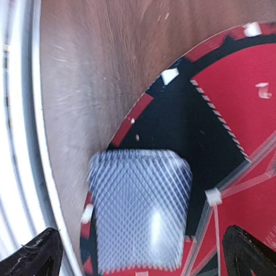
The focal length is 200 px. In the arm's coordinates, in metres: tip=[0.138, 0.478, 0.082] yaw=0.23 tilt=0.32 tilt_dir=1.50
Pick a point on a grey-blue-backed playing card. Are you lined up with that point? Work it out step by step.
Grey-blue-backed playing card: at (140, 210)
Going straight down, the gripper lands at: (137, 215)
Error right in the picture ≈ 0.002 m
Error up in the picture ≈ 0.004 m
Picture right, in the arm's axes = (cos(yaw), sin(yaw)) = (cos(0.23), sin(0.23)) = (0.974, 0.228)
Picture up, in the arm's axes = (-sin(yaw), cos(yaw)) = (-0.228, 0.974)
Move = error right × picture right + error up × picture up = 0.002 × (0.974, 0.228) + 0.004 × (-0.228, 0.974) = (0.001, 0.004) m
New position = tip + move = (0.138, 0.478) + (0.001, 0.004) = (0.139, 0.482) m
Length of the move = √(0.001² + 0.004²) = 0.004 m
Lined up (within 0.02 m)? 0.004 < 0.02, so yes
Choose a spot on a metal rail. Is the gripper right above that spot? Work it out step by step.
Metal rail: at (5, 144)
Going straight down, the gripper lands at: (137, 215)
Error right in the picture ≈ -0.108 m
Error up in the picture ≈ 0.046 m
Picture right, in the arm's axes = (cos(yaw), sin(yaw)) = (cos(0.23), sin(0.23)) = (0.974, 0.228)
Picture up, in the arm's axes = (-sin(yaw), cos(yaw)) = (-0.228, 0.974)
Move = error right × picture right + error up × picture up = -0.108 × (0.974, 0.228) + 0.046 × (-0.228, 0.974) = (-0.116, 0.020) m
New position = tip + move = (0.138, 0.478) + (-0.116, 0.020) = (0.022, 0.498) m
Length of the move = √((-0.116)² + 0.020²) = 0.118 m
Lined up (within 0.02 m)? 0.118 ≥ 0.02, so no
